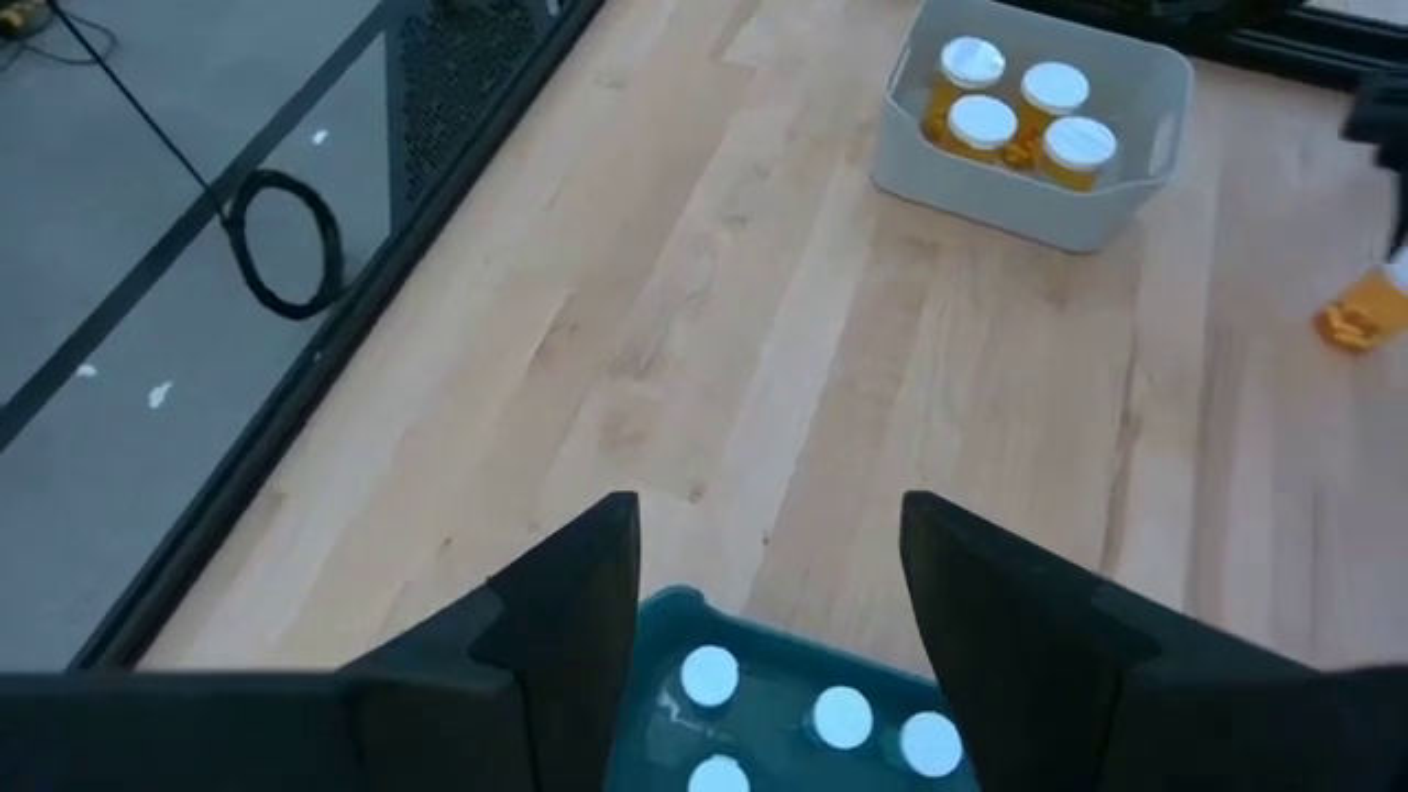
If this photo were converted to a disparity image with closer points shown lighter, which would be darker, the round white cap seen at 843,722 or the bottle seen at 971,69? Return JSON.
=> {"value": "the bottle"}
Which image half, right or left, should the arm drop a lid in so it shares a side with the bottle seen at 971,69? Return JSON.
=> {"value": "right"}
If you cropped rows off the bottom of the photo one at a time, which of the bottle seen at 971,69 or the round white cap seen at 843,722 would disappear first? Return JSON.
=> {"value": "the round white cap"}
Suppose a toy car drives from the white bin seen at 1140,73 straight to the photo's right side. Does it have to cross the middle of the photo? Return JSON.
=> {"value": "no"}
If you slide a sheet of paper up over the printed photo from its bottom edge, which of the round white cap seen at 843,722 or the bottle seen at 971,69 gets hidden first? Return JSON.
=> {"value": "the round white cap"}
